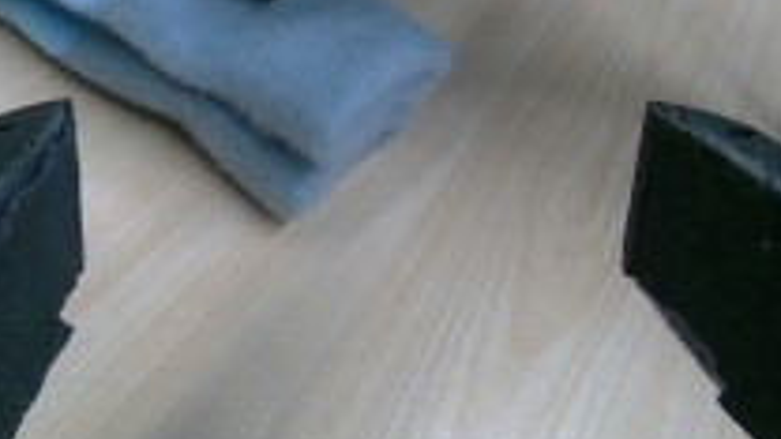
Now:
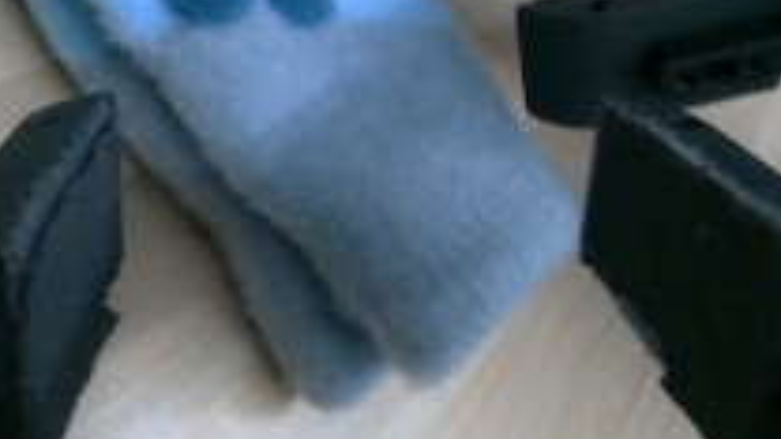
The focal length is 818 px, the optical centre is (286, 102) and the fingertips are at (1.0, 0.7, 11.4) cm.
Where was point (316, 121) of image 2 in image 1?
[222, 21]
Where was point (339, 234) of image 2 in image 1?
[244, 80]
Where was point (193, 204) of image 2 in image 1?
[160, 116]
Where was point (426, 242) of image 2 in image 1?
[304, 70]
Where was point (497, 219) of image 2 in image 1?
[359, 51]
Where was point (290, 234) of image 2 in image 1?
[215, 92]
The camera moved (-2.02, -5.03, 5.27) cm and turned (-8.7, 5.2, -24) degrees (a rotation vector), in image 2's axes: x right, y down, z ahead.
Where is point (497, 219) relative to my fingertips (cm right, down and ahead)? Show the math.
Match in image 1: (359, 51)
Lens distortion: small
With the camera's turn undone = (359, 51) rotated by (8.7, -5.2, 24) degrees = (328, -52)
Disparity in y = -52 - 219 = -271 px
Pixels from centre = -52 - 102 = -154 px
Depth = (focal length * move down - pixels from centre * move ahead) / disparity = (818 * (-5.03) - (-154) * 5.27) / (-271) = (-4114.54 - (-811.58)) / (-271) = -3302.96 / (-271) = 12.2 cm
Right of the camera = (x - centre x) * depth / focal length = (497 - 286) * 12.2 / 818 = 3.1 cm
Down from the camera = (y - centre y) * depth / focal length = (219 - 102) * 12.2 / 818 = 1.7 cm
From the fingertips = (right, down, depth) - fingertips = (3.1, 1.7, 12.2) - (1.0, 0.7, 11.4) = (2.1, 1.0, 0.8) cm
Between the fingers? maybe
